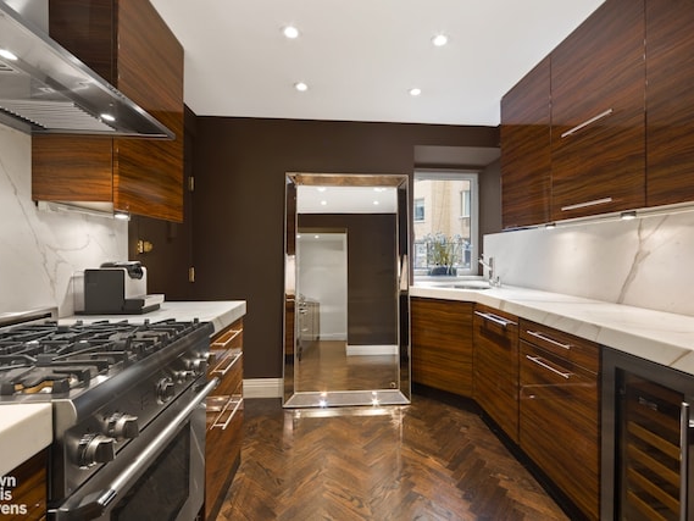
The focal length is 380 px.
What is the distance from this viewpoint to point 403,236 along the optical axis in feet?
11.2

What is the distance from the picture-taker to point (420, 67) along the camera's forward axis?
2.45m

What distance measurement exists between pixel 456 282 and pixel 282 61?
100 inches

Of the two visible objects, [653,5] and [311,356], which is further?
[311,356]

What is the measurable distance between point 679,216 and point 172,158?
106 inches

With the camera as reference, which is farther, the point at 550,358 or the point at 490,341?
the point at 490,341

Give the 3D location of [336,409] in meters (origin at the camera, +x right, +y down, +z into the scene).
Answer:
(-0.09, 1.22, 3.08)

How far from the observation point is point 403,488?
1993 mm

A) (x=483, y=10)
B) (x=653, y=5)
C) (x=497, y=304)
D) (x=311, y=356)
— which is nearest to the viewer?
(x=653, y=5)

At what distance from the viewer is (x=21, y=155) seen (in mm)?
1591

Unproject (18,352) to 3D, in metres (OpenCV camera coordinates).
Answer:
(-0.93, 0.26, 1.11)

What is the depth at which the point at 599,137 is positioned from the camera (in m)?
1.83

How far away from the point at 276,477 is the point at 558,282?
2.33 meters

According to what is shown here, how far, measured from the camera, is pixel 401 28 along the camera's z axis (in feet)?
6.71

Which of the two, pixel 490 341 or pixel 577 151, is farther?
pixel 490 341

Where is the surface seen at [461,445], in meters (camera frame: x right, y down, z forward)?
(0.75, 1.21, 2.42)

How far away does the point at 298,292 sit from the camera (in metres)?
3.44

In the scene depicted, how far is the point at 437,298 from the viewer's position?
3.12m

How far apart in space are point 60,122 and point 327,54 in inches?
57.7

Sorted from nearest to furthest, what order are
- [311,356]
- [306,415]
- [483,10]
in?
[483,10] < [306,415] < [311,356]

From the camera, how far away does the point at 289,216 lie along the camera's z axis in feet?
11.1

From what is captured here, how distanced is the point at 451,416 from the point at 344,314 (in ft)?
4.34

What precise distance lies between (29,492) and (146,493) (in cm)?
47
